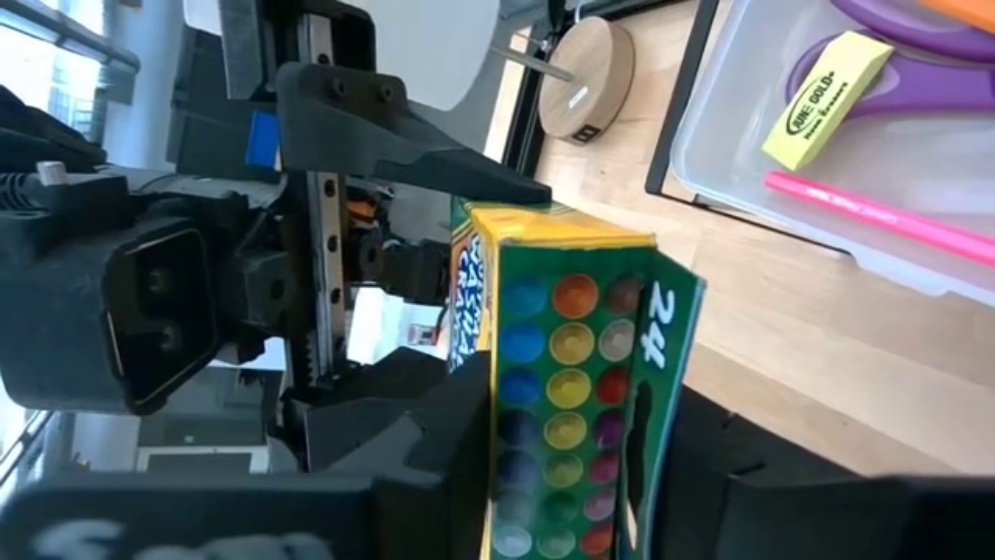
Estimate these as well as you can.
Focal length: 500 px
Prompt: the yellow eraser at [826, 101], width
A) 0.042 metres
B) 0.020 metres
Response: B

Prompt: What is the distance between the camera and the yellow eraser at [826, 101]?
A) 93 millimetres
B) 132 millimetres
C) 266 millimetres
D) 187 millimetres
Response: D

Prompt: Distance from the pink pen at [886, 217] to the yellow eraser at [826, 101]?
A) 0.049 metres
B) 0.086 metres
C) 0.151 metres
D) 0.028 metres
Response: A

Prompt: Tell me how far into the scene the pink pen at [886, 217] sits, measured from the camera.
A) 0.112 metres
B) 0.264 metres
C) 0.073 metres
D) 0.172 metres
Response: D

